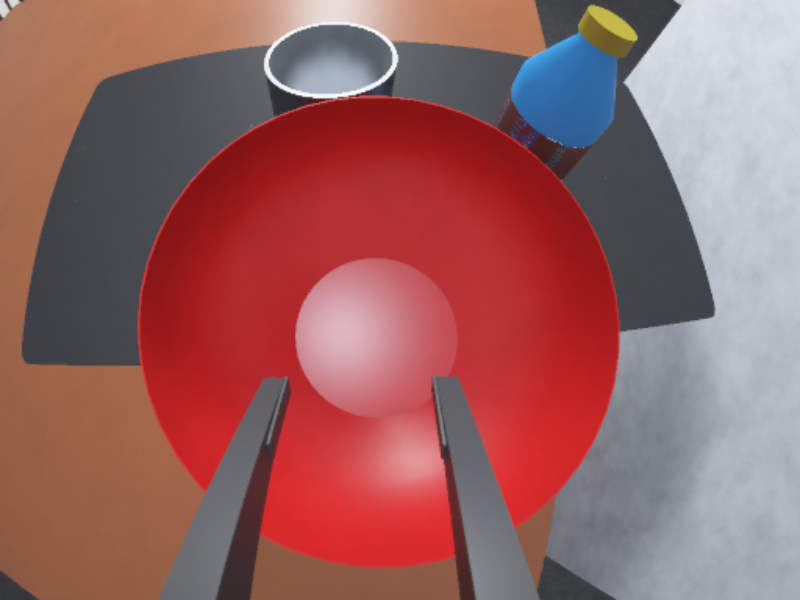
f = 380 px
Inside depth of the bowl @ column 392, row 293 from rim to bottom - 4 inches
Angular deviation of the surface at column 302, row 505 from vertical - 24 degrees
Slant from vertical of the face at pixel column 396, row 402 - 90 degrees
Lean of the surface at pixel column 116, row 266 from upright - 90 degrees
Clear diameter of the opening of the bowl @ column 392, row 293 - 9 inches
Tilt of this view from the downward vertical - 18 degrees
